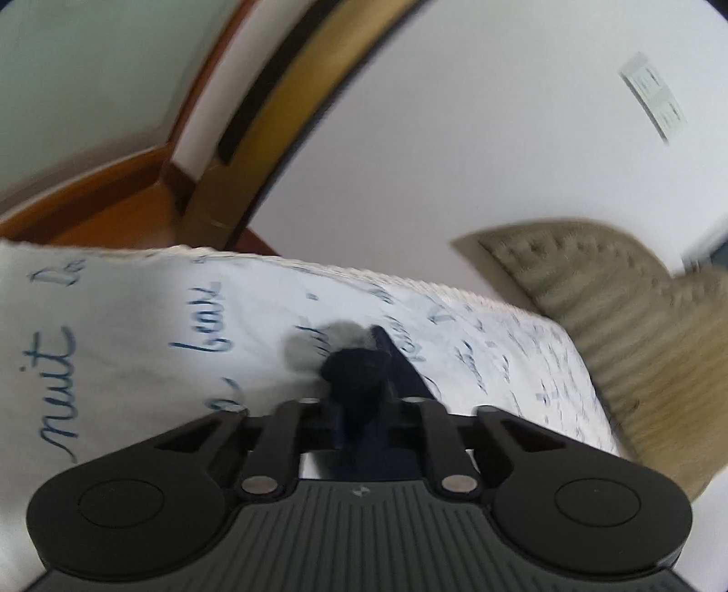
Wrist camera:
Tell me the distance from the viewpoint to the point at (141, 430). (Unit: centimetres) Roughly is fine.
I'd estimate 9 centimetres.
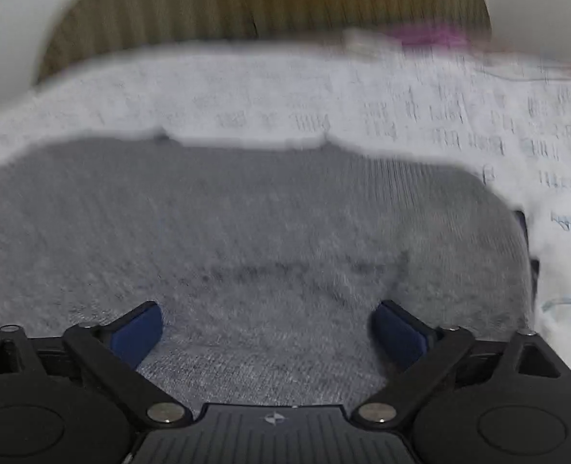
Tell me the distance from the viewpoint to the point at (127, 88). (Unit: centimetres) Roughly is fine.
I'd estimate 52 centimetres.
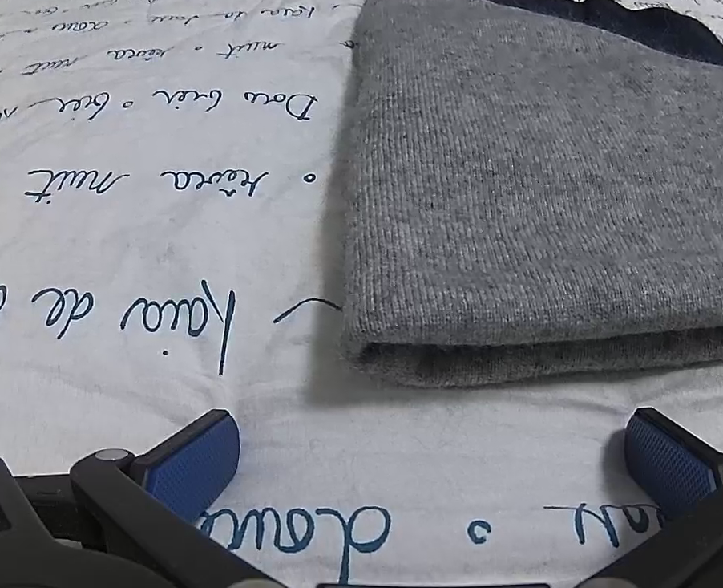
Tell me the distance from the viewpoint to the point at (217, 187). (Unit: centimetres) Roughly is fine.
I'd estimate 21 centimetres.
